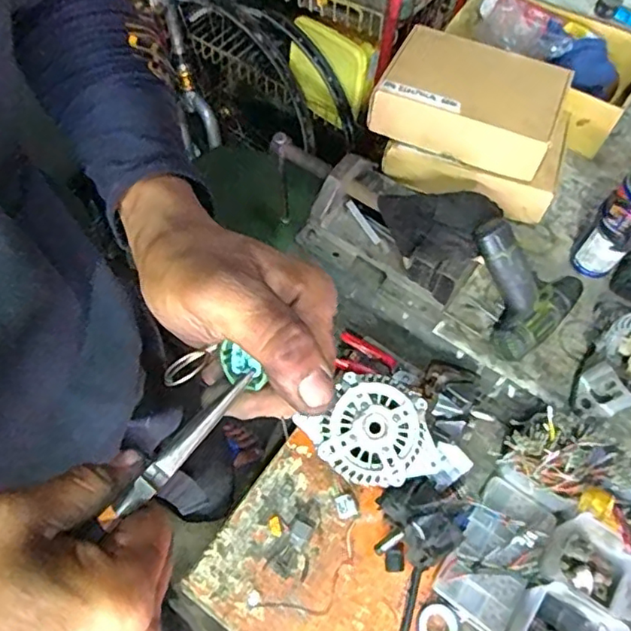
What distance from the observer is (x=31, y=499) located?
0.730 feet

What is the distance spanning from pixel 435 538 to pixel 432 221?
16.71 inches

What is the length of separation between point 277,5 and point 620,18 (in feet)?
2.17

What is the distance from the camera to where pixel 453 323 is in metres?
0.87

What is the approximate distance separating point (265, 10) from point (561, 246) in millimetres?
775

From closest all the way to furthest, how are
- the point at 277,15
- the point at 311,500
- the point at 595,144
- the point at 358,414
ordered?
the point at 358,414
the point at 311,500
the point at 595,144
the point at 277,15

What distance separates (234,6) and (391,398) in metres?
0.93

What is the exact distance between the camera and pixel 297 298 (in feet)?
0.82

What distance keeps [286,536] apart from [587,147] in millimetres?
830

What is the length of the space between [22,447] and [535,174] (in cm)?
79.1

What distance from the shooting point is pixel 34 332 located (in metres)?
0.34

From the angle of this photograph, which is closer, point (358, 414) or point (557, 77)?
point (358, 414)

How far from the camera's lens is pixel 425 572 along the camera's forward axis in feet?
2.53

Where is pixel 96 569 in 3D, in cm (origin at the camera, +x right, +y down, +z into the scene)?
(-7.7, 9.0, 21.0)

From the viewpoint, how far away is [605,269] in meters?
0.87

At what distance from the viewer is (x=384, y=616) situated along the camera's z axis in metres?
0.76

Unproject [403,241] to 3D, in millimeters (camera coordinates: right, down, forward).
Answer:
(131, -111, 853)

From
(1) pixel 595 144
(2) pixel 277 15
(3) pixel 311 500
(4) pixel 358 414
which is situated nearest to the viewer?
(4) pixel 358 414

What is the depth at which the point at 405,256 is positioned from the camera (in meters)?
0.85

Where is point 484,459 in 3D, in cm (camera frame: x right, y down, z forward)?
(24.9, 21.0, 85.5)

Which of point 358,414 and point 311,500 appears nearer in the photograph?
point 358,414

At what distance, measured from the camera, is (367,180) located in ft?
3.04
